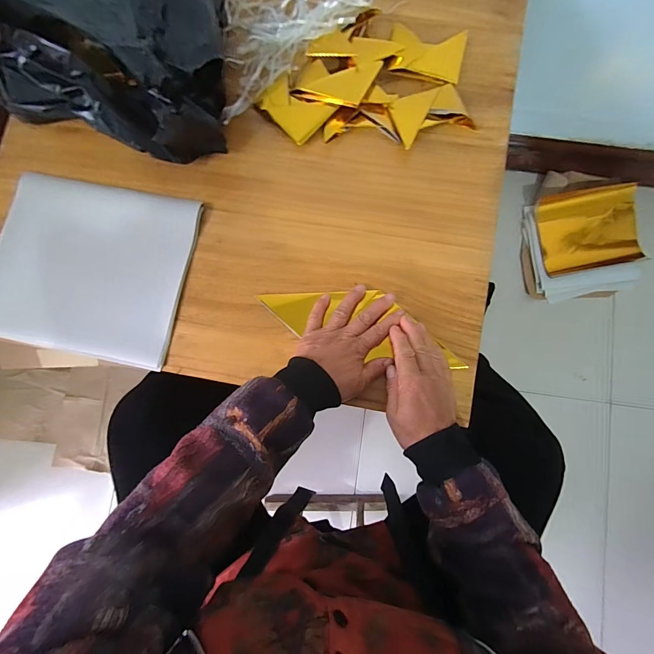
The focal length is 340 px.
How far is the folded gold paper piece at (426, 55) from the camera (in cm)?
45.2
